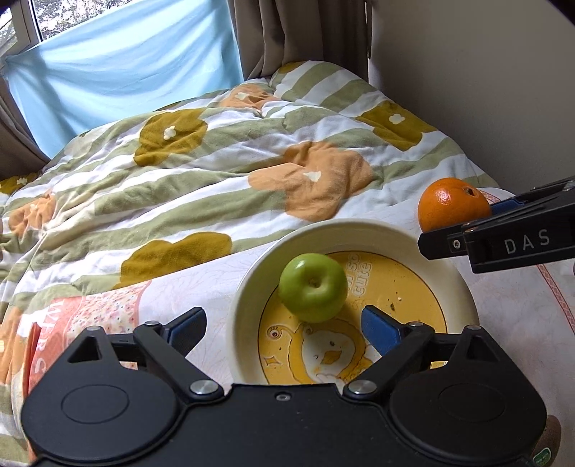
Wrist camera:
Estimate how far from the lens the green apple seen at column 313, row 287 is. [m] A rough figure will do. 0.19 metres
Is distance camera to the spot at pixel column 298, row 252 smaller than 0.48 metres? Yes or no? yes
What's the depth of the blue sheet seen at column 125, row 65 in this frame, in m? A rough figure will do. 0.86 metres
Along the camera's viewing axis, how much farther is the spot at pixel column 243, row 124 than the cream plate seen at column 251, row 273, in m? A rough figure will do. 0.45 metres
how far away is the striped flower-print quilt seen at column 215, row 162 from the camera in this shot
[m] A rough figure will do. 0.65 metres
What is the Euclidean distance between the green apple seen at column 313, row 287 and the spot at pixel column 243, row 124, in m? A rough figure will do. 0.61 metres
What's the length of the vector from the blue sheet seen at column 125, row 65 to the cream plate seen at column 251, row 273, in m? A rough figure will do. 1.30 metres
